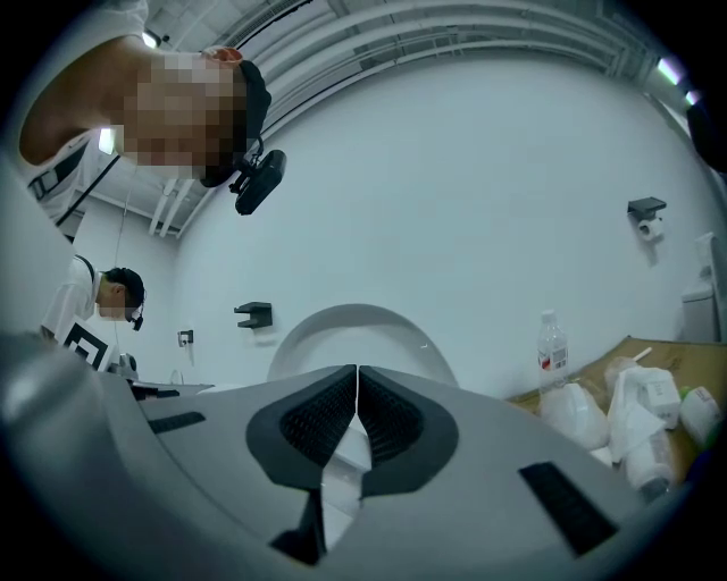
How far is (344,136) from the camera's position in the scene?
753 mm

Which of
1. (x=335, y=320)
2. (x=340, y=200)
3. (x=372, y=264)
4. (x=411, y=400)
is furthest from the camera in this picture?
(x=340, y=200)

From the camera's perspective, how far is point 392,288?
1.686ft

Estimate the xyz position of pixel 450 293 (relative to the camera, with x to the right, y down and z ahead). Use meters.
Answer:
(0.248, 0.025, 0.445)

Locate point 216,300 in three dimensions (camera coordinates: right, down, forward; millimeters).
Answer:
(-960, 104, 937)

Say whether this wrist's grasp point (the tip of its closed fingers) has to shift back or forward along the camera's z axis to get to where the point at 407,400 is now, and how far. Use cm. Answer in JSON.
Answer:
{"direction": "back", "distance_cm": 4.5}

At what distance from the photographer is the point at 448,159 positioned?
1.684 ft

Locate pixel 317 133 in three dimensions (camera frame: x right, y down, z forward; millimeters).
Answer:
(-278, -964, 863)

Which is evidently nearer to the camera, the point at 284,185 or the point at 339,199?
the point at 339,199

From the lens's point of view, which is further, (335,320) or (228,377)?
(228,377)

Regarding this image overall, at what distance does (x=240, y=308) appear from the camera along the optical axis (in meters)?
0.66

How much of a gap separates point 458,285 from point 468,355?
0.19 m

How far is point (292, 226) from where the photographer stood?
0.75m

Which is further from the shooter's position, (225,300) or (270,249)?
(225,300)

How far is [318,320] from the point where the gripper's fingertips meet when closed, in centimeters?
21.6

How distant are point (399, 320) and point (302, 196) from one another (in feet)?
2.57

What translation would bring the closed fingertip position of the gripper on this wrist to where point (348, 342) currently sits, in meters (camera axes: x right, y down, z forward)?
(-0.016, 0.049, 0.188)

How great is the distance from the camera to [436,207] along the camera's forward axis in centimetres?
50.2

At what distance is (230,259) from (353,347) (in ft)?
3.58

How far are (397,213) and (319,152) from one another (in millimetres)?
653

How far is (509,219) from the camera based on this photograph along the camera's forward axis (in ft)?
1.33

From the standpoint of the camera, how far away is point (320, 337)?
314 millimetres

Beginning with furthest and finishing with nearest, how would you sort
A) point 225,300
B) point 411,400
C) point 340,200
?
point 225,300, point 340,200, point 411,400

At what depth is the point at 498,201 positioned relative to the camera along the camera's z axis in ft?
1.40

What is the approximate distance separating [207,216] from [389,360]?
213.5 cm

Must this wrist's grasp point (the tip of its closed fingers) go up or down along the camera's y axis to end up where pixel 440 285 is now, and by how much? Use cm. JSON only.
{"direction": "up", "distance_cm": 5.1}

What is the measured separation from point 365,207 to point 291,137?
1028mm
